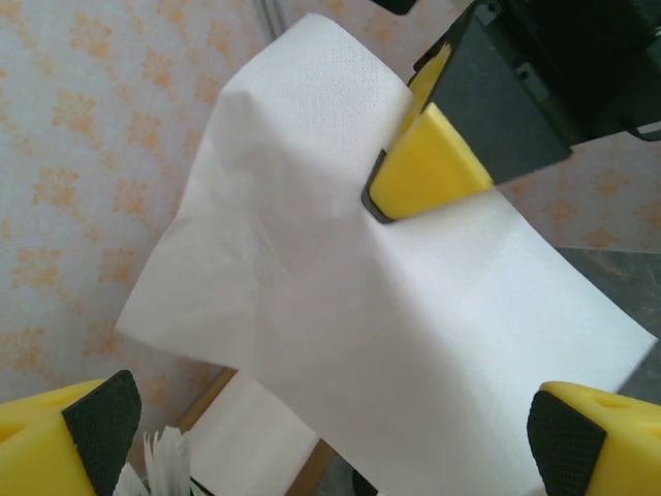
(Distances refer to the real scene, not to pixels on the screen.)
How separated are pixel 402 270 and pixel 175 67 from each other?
0.576 m

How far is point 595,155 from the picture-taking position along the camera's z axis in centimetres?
66.7

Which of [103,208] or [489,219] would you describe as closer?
[489,219]

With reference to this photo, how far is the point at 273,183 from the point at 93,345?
0.478m

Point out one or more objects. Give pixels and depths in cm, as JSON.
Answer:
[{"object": "sheet", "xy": [362, 342], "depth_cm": 17.7}]

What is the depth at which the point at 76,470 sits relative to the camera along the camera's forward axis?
0.074 m

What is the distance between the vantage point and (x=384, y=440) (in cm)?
19.6

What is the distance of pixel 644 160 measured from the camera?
64.0 centimetres

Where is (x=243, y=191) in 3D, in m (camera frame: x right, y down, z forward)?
(-0.036, -0.025, 0.176)

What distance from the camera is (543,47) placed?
5.69 inches

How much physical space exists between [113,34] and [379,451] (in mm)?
570

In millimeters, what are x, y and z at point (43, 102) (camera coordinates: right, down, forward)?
(-317, -165, 453)

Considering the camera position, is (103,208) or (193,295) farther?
(103,208)

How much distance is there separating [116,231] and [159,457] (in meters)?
0.295

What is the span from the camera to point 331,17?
27.89 inches

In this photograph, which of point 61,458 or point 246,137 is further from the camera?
point 246,137

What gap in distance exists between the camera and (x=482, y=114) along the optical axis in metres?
0.134

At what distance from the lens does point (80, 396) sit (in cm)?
8.0
